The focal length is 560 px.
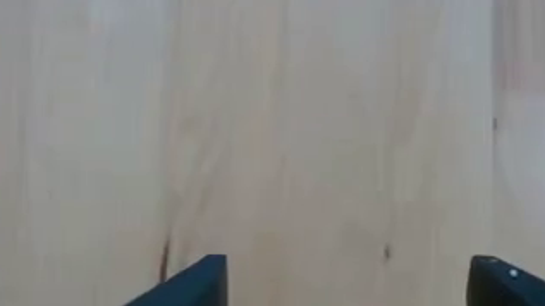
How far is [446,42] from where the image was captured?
9.62 inches

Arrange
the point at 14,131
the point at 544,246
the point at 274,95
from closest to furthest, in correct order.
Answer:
1. the point at 14,131
2. the point at 274,95
3. the point at 544,246

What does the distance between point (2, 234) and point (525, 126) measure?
0.217m

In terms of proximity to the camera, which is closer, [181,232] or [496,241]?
[181,232]

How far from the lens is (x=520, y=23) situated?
0.257 m

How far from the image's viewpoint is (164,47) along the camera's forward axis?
21.1 centimetres

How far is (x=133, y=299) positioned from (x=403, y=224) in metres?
0.163

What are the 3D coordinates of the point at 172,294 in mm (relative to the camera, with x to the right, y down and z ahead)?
(-16, 23, 88)

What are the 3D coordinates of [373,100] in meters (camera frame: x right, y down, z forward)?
(0.042, -0.021, 0.231)

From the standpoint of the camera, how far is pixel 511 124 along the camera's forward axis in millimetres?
247

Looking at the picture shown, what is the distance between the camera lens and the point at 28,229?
189 millimetres

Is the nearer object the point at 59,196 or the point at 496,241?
the point at 59,196

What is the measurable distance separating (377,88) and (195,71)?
75 millimetres

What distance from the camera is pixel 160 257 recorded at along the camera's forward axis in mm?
199

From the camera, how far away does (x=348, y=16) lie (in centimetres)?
23.4

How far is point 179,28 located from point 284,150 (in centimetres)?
6.1

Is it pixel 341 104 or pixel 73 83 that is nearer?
pixel 73 83

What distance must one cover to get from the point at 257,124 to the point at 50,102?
75mm

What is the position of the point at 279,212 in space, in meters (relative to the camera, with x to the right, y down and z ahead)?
(0.003, 0.023, 0.213)

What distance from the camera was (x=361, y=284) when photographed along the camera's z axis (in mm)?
217

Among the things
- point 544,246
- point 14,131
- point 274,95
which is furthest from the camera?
point 544,246

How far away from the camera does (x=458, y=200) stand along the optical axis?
0.235 meters

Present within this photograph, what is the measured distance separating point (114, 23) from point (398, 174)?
0.125 metres
